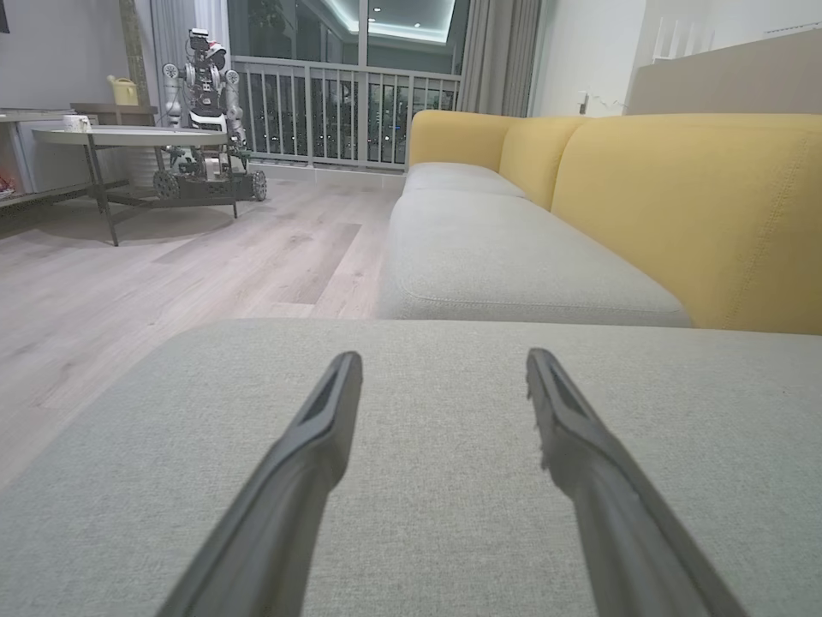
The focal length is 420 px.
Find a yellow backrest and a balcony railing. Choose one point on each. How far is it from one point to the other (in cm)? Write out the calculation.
Yellow backrest: pixel (759, 206), depth ≈ 66.7 cm
Balcony railing: pixel (313, 122), depth ≈ 368.6 cm
Gap in the image plane ≈ 214.3 cm
Depth gap = 368.6 - 66.7 = 301.9 cm
Distance = √(gap in the image plane² + depth gap²) = √(214.3² + 301.9²) = 370.2 cm
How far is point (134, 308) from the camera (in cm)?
130.4
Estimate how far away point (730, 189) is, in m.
0.72
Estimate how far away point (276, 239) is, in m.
2.05
